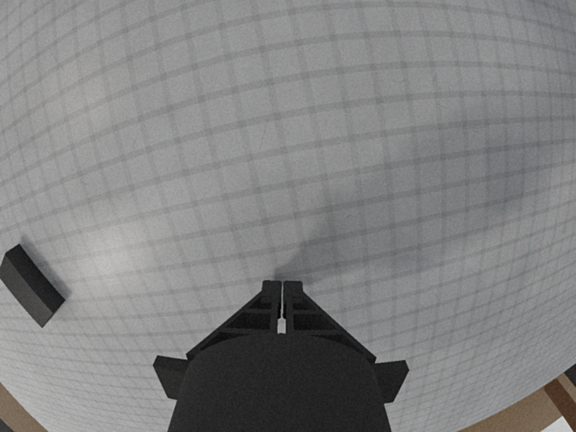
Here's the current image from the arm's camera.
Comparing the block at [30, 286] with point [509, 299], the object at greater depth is point [509, 299].
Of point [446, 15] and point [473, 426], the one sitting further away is point [473, 426].
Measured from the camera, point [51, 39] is 3.9 in away.
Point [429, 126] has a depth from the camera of 4.9 in.
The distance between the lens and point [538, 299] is 6.8 in.
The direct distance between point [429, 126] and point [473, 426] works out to 100.4 in.
